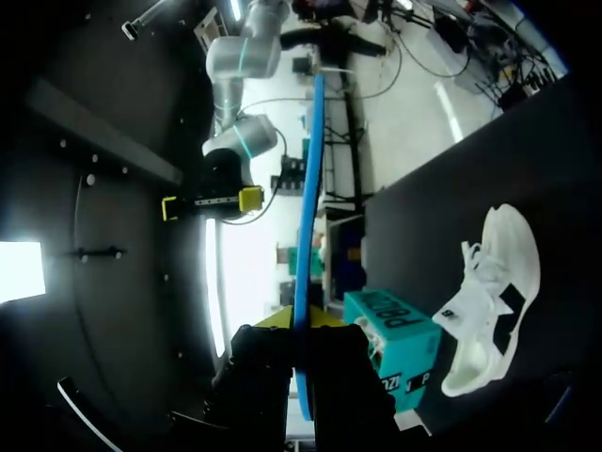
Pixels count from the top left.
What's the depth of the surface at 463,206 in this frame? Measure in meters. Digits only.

0.30

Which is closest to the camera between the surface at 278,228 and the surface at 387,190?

surface at 387,190

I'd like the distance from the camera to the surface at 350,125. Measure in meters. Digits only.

3.21

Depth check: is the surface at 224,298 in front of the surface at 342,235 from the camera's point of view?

Nope

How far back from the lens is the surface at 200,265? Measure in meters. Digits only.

3.00

